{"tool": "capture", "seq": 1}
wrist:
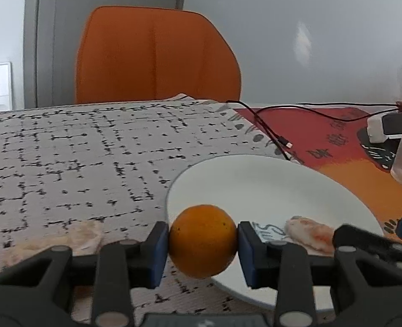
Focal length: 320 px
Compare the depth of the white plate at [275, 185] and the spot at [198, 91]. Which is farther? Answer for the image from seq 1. the spot at [198, 91]
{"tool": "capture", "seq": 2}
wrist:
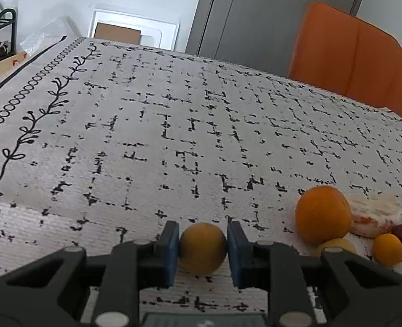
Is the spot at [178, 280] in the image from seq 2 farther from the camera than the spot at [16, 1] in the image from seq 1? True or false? false
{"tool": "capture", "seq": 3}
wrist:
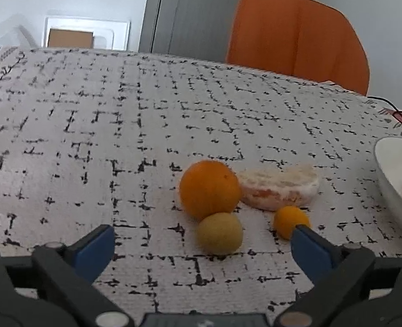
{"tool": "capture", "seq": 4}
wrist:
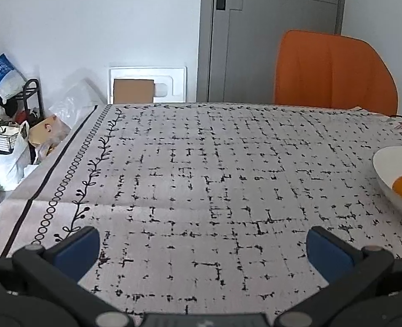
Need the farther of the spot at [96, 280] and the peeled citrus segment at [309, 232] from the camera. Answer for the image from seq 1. the peeled citrus segment at [309, 232]
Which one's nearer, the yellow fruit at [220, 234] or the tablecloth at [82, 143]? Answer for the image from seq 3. the yellow fruit
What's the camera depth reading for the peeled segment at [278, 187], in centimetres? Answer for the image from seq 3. 22.7 centimeters
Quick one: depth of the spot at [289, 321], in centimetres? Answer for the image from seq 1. 6.0 centimeters
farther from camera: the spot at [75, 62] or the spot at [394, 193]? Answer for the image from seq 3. the spot at [75, 62]
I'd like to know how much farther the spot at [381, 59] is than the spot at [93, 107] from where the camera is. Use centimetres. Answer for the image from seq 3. 76.3 centimeters
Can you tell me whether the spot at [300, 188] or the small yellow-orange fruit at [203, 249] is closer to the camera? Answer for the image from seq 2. the small yellow-orange fruit at [203, 249]
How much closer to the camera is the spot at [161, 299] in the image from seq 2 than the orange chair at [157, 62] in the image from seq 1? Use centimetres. 65.7 centimeters
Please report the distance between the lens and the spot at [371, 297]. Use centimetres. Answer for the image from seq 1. 6.2 centimeters
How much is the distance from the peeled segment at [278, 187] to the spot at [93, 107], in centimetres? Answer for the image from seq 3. 19.1 centimeters
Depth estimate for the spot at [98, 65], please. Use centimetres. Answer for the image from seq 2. 34.4 centimeters
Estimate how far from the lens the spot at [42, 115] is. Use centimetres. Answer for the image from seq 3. 26.4 centimeters
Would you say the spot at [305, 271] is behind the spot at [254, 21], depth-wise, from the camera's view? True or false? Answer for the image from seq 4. false
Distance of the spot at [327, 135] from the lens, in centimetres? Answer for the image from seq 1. 56.6 centimeters
